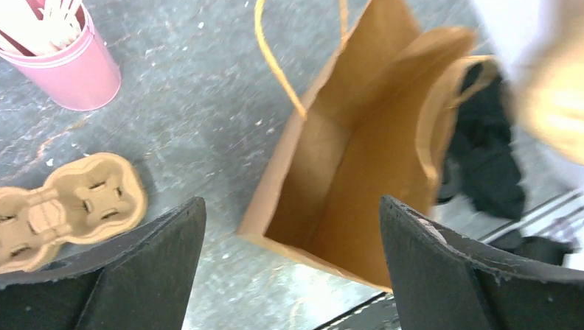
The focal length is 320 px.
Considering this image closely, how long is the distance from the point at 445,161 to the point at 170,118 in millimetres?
443

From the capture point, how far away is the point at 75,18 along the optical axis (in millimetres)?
366

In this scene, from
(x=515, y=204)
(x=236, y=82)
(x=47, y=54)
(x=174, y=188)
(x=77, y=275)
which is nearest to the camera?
(x=77, y=275)

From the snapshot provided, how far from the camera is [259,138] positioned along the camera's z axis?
1.799 ft

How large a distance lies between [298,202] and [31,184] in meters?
0.385

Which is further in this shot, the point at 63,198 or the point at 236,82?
the point at 236,82

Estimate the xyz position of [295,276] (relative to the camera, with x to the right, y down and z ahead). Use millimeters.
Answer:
(5, 182, 518)

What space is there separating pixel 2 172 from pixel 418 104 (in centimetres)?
55.4

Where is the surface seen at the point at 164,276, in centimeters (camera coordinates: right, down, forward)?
(-4.1, 3.5, 10.1)

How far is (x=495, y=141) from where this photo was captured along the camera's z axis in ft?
1.877

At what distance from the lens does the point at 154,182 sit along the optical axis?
492mm

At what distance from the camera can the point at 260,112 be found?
0.559 meters

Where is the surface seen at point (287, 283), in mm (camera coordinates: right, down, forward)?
(-6, 190, 513)

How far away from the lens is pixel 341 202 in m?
0.464

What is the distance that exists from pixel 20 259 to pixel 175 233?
0.396 meters

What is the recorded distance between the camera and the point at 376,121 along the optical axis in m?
0.455

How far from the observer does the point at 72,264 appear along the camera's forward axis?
76mm

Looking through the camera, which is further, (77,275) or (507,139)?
(507,139)

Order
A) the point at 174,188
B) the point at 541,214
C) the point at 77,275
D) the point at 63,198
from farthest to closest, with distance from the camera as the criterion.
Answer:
the point at 541,214 > the point at 174,188 > the point at 63,198 > the point at 77,275

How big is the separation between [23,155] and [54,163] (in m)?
0.040

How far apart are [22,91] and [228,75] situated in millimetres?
305

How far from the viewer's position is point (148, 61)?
52.6 centimetres

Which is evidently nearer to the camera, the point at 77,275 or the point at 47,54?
the point at 77,275
